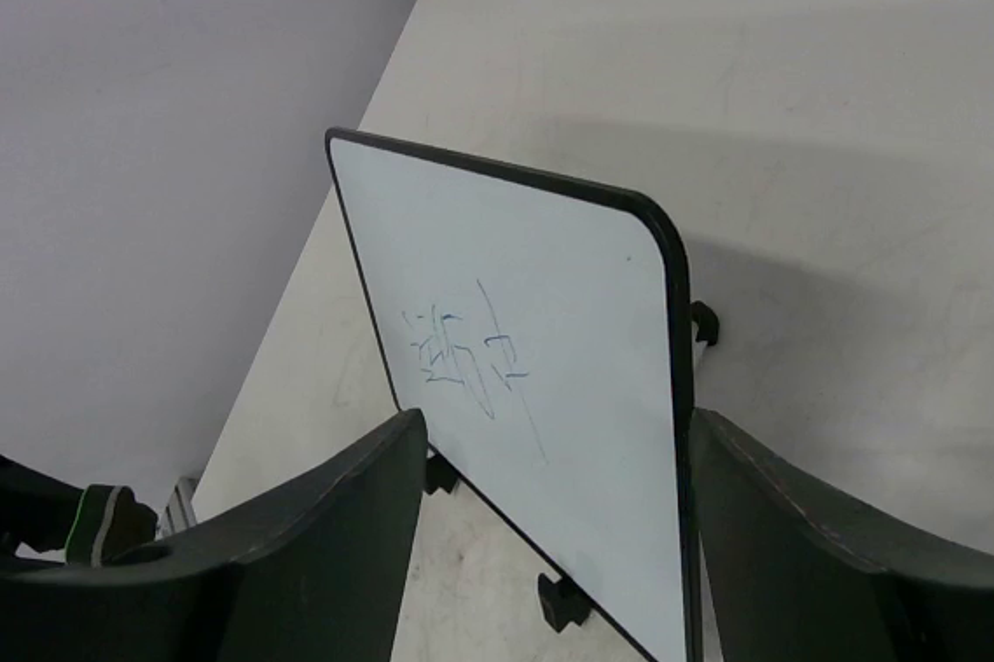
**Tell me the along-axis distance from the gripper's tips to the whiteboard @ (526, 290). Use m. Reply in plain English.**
0.103 m or so.

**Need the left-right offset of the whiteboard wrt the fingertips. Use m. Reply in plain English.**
About 0.012 m left.

